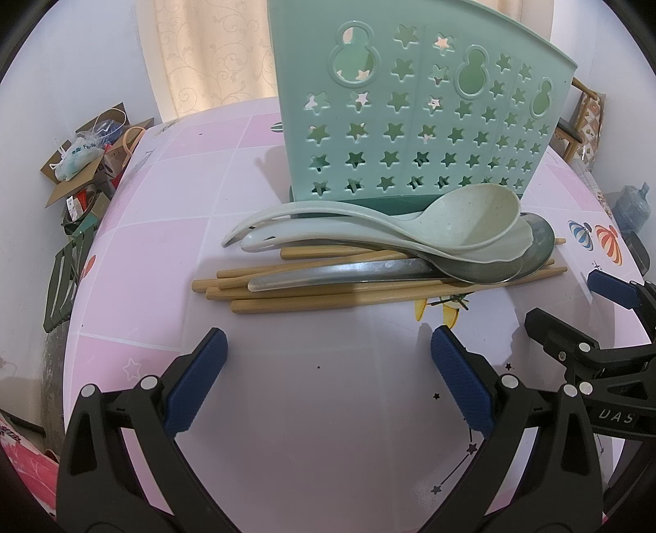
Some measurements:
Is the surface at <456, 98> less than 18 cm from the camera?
yep

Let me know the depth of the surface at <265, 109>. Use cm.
32.2

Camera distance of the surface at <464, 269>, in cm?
12.4

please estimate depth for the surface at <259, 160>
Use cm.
23.4

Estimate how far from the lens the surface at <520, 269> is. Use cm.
11.2

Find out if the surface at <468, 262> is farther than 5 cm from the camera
yep

